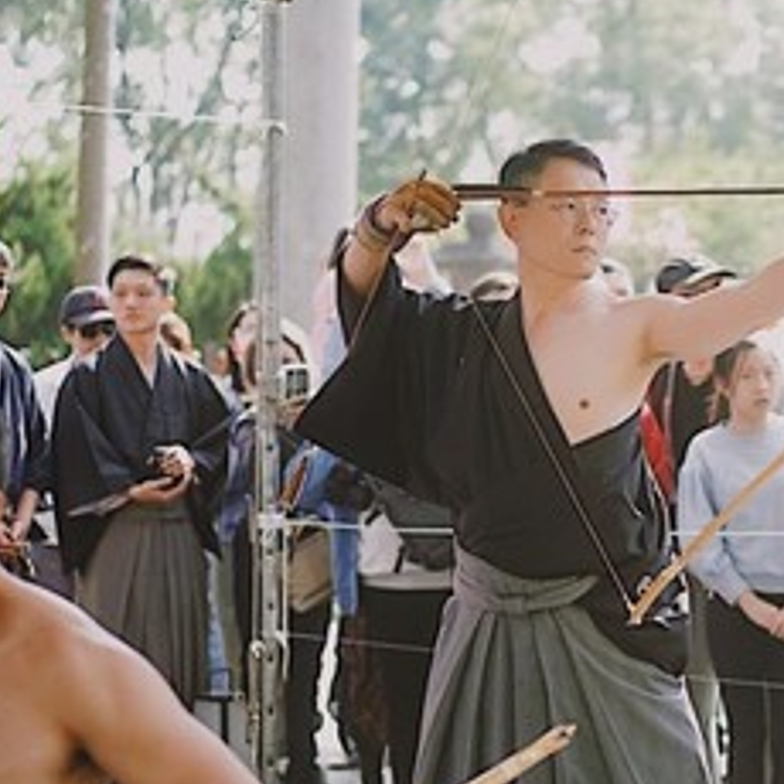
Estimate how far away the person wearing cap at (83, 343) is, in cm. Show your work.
Edges: (100, 285), (46, 425)
Physical size ≈ 38.1 cm
Apparent size = √((100 − 46)² + (425 − 285)²) = 150 px
Focal length ≈ 2930 px
Depth = focal length × physical size / apparent size = 2930 × 38.1 / 150 = 744.2 cm
